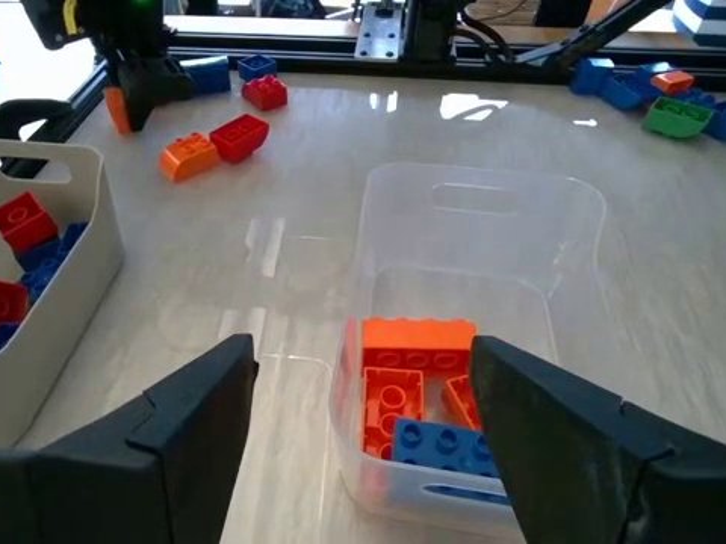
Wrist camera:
Measure the red block at 21,219 to the orange block at 189,156, straight line.
[A] 25 centimeters [B] 5 centimeters [C] 9 centimeters [D] 15 centimeters
[D]
Could you tell me how long the orange block at 189,156 is in the real world?
[A] 2 centimeters [B] 5 centimeters [C] 11 centimeters
[B]
the red block at 21,219 how wide
[A] 3 centimeters [B] 5 centimeters
[A]
What distance is the orange block at 189,156 from the camera at?
[A] 144 centimeters [B] 43 centimeters [C] 79 centimeters
[B]
What does the orange block at 189,156 measure across?
[A] 4 centimeters [B] 5 centimeters [C] 2 centimeters
[A]
